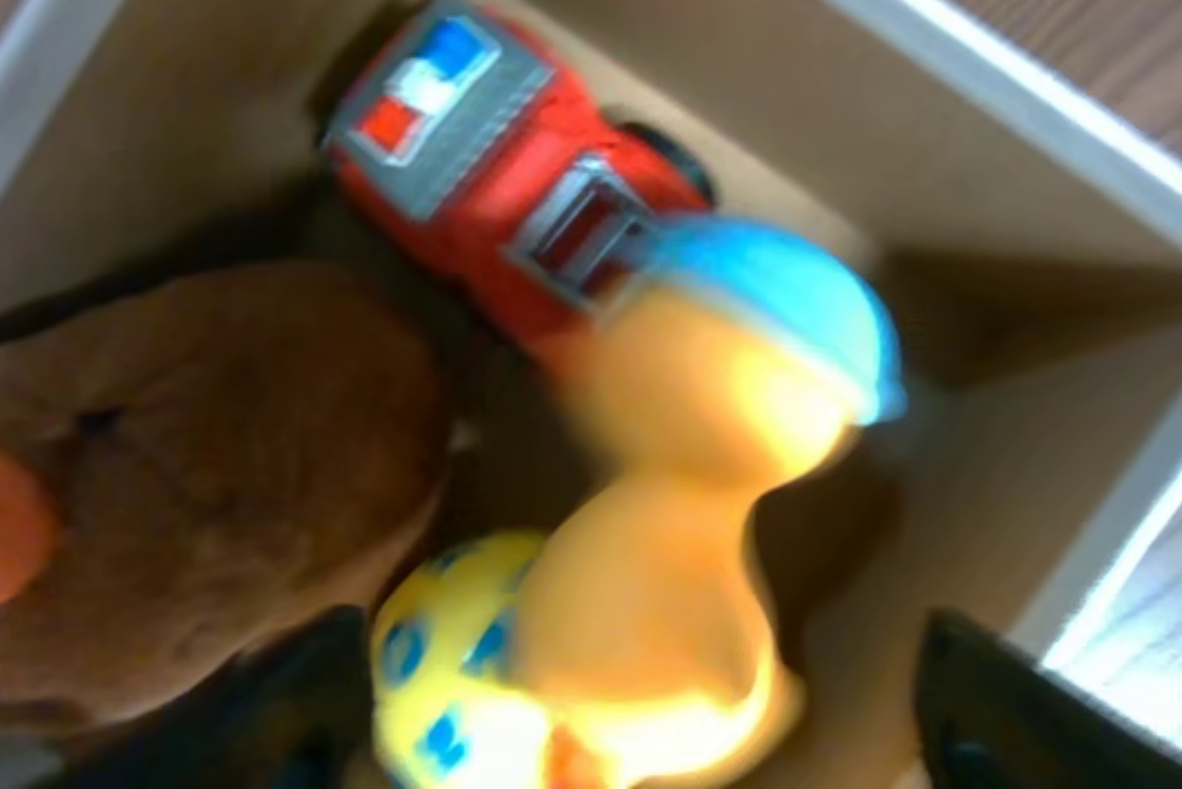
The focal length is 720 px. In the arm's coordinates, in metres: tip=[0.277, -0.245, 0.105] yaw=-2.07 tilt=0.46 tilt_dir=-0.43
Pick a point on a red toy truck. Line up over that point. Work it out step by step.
Red toy truck: at (514, 187)
Going straight down, the gripper lands at: (626, 612)
Error right in the picture: about -0.025 m
Error up in the picture: about 0.075 m
Picture right, in the arm's axes = (cos(yaw), sin(yaw)) = (cos(-2.07), sin(-2.07)) = (-0.479, -0.878)
Picture up, in the arm's axes = (-sin(yaw), cos(yaw)) = (0.878, -0.479)
Move = error right * picture right + error up * picture up = -0.025 * (-0.479, -0.878) + 0.075 * (0.878, -0.479) = (0.078, -0.014) m
Goal = tip + move = (0.277, -0.245) + (0.078, -0.014) = (0.355, -0.259) m
Length of the move = sqrt(0.078^2 + (-0.014)^2) = 0.079 m
Lined up already (within 0.02 m)? 0.079 >= 0.02, so no
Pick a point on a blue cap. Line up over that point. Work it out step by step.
Blue cap: at (754, 267)
Going straight down, the gripper lands at: (626, 612)
Error right in the picture: about 0.020 m
Error up in the picture: about 0.054 m
Picture right, in the arm's axes = (cos(yaw), sin(yaw)) = (cos(-2.07), sin(-2.07)) = (-0.479, -0.878)
Picture up, in the arm's axes = (-sin(yaw), cos(yaw)) = (0.878, -0.479)
Move = error right * picture right + error up * picture up = 0.020 * (-0.479, -0.878) + 0.054 * (0.878, -0.479) = (0.038, -0.043) m
Goal = tip + move = (0.277, -0.245) + (0.038, -0.043) = (0.315, -0.288) m
Length of the move = sqrt(0.038^2 + (-0.043)^2) = 0.057 m
Lined up already (within 0.02 m)? 0.057 >= 0.02, so no
